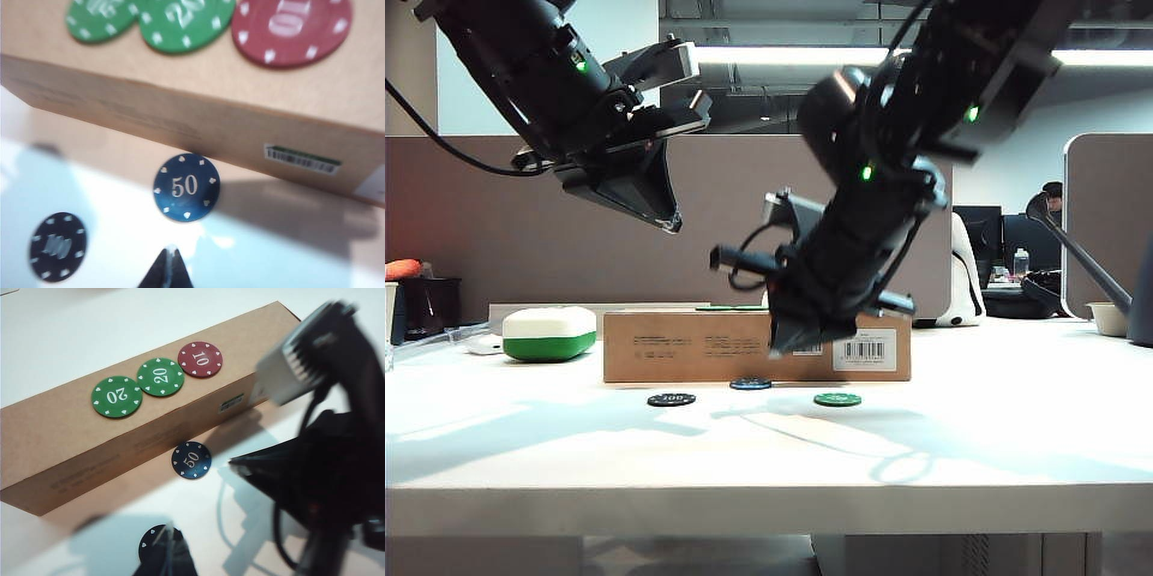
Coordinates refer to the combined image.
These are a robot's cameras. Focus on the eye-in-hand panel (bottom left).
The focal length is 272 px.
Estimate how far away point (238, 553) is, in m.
0.23
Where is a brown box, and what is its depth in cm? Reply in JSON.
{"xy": [72, 444], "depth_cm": 19.7}
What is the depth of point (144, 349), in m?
0.33
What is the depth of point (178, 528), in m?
0.24
